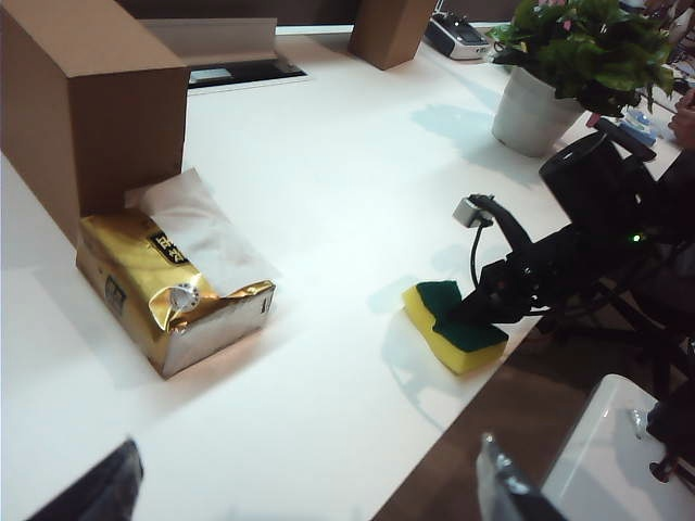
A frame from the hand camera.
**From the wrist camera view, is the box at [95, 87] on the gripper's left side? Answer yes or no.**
Yes

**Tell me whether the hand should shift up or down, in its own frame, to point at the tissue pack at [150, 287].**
Down

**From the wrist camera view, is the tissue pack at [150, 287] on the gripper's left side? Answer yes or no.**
Yes

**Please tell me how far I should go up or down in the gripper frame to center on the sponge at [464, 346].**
Down by 219 mm

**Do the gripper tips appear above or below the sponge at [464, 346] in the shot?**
Below

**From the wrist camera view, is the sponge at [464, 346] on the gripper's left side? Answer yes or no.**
No

